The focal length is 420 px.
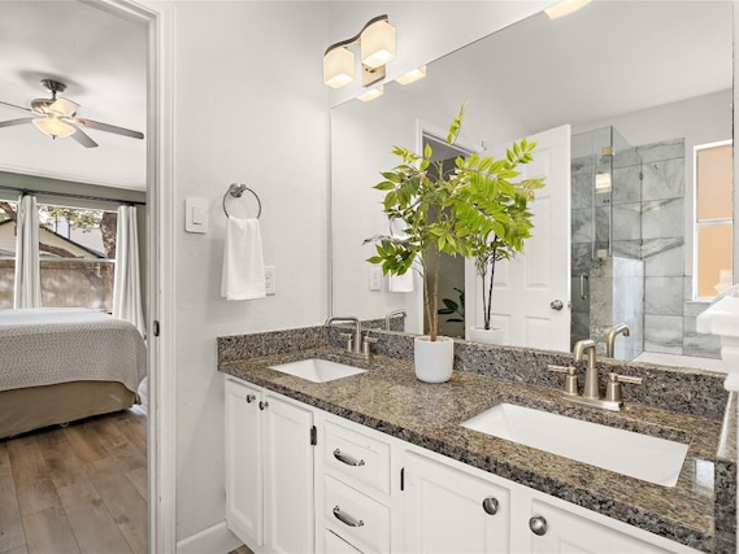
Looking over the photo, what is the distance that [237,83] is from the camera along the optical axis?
1.79 m

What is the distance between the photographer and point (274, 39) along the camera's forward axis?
1.92m

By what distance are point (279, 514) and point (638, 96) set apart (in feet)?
5.62

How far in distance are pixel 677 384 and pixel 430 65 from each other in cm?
142

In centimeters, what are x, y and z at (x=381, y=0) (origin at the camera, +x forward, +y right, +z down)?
(188, 5, -124)

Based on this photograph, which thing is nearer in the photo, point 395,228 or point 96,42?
point 395,228

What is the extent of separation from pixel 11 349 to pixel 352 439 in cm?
300

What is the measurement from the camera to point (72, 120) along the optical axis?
327cm

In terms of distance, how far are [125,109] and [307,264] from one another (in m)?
2.87

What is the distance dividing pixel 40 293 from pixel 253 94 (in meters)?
4.61

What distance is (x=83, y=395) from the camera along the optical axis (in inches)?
128

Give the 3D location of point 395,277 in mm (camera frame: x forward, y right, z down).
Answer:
(1851, 116, 0)

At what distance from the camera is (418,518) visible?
1.00 m

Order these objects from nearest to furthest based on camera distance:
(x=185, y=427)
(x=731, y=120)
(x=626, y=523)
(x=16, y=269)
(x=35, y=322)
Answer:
1. (x=626, y=523)
2. (x=731, y=120)
3. (x=185, y=427)
4. (x=35, y=322)
5. (x=16, y=269)

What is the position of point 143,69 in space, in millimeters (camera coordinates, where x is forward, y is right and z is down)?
(2997, -1578, -1455)

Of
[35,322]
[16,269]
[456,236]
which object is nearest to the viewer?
[456,236]

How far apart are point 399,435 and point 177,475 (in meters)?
1.06

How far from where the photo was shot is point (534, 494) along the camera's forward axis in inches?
31.0

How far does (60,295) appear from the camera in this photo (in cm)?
514

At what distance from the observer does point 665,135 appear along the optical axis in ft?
3.69

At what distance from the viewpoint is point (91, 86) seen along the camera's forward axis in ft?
10.7

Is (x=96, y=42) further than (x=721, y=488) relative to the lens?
Yes

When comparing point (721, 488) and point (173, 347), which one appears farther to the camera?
point (173, 347)
